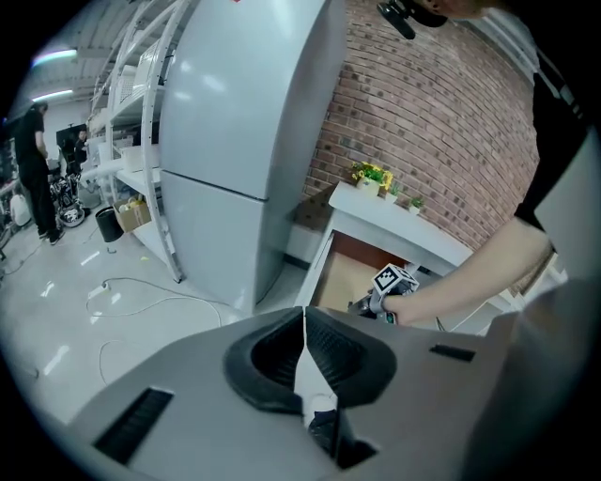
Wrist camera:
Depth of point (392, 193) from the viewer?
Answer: 69.7 centimeters.
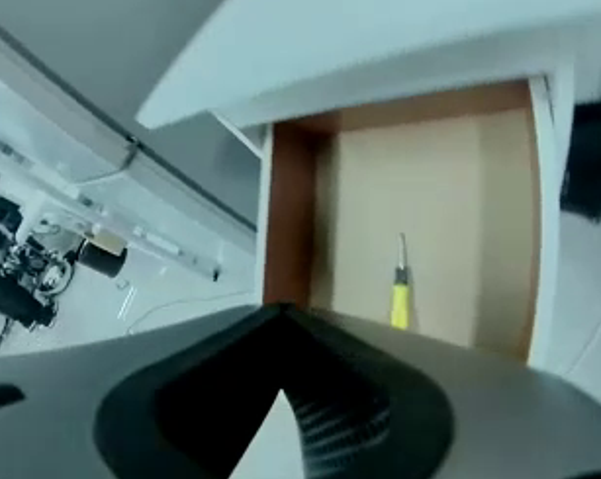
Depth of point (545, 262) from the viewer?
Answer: 18.7 centimeters.
